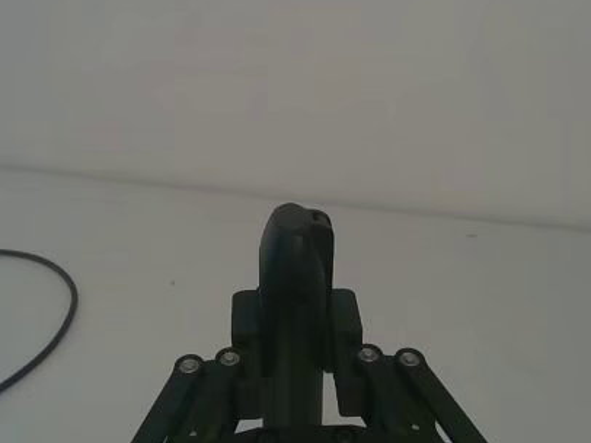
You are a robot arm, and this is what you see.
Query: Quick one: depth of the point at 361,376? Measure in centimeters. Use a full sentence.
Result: In this image, the depth of the point at 361,376 is roughly 14.8 cm.
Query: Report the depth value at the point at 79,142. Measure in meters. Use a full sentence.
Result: The camera sees the point at 79,142 at a depth of 0.610 m.
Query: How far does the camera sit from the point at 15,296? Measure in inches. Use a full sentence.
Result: From the lens, the point at 15,296 is about 17.4 in away.
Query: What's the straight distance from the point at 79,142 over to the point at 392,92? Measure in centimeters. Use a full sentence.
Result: The point at 392,92 lies at a distance from the point at 79,142 of about 33.7 cm.
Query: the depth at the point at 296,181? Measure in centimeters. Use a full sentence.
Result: From the lens, the point at 296,181 is about 59.3 cm away.
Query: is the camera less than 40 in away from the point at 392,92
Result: yes
